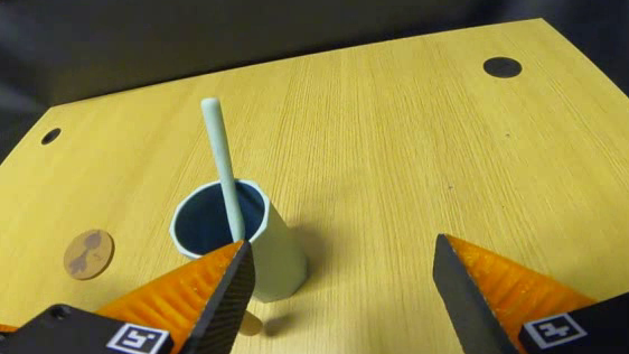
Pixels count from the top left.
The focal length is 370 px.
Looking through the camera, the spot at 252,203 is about 28.1 cm away.
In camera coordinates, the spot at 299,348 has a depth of 26.0 cm.
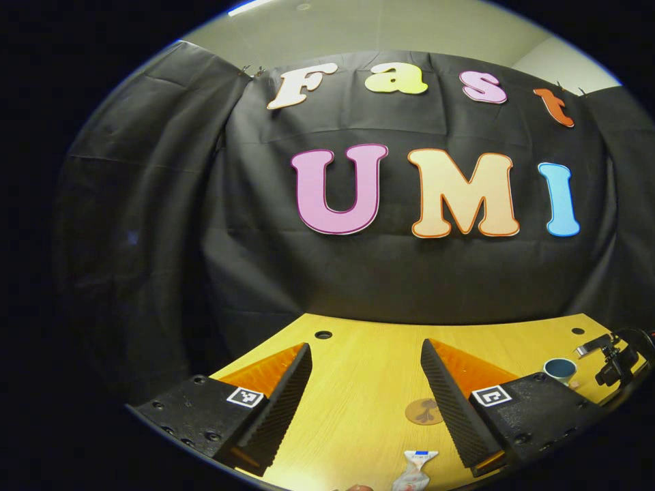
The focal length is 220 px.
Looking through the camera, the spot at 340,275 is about 68.8 cm away.
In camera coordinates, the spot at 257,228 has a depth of 73.8 cm.
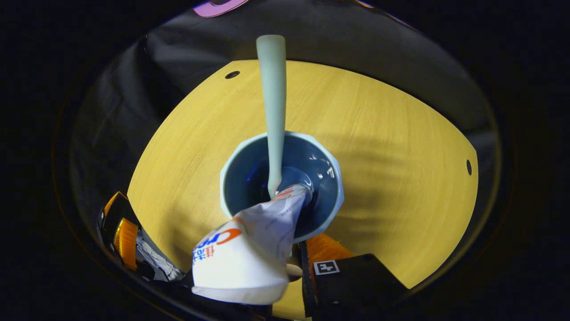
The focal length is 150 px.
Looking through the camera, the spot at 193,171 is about 21.4 cm away.
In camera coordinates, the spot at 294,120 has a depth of 22.0 cm.
